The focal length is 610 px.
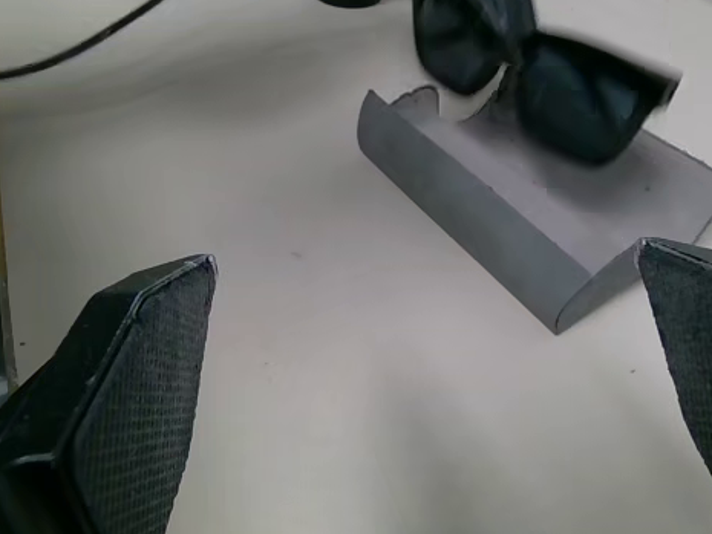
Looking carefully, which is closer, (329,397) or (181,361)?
(181,361)

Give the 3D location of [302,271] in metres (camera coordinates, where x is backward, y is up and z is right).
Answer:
(-0.266, -0.002, -0.023)

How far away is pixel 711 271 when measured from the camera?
0.081 meters

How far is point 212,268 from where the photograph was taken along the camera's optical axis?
104mm

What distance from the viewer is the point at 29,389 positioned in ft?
0.203

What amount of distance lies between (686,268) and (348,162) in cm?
25.3

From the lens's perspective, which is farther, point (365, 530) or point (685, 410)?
point (365, 530)

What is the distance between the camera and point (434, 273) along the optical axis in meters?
0.270

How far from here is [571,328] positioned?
0.822 feet

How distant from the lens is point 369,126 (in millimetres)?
308

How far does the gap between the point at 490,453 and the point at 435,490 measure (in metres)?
0.023

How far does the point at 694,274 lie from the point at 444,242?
20.1cm

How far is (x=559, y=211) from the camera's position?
26.0cm

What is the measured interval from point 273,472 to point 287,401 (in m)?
0.026

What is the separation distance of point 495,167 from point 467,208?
0.026m

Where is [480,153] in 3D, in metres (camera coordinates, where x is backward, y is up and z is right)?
(-0.283, 0.054, 0.059)

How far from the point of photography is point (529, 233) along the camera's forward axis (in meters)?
0.242

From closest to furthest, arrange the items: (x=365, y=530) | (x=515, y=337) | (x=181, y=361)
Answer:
(x=181, y=361), (x=365, y=530), (x=515, y=337)

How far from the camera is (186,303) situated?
3.51 inches

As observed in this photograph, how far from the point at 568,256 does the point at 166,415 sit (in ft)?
0.614

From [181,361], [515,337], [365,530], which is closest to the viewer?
[181,361]

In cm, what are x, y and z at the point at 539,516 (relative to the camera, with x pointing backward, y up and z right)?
(-18.8, -7.7, 5.7)
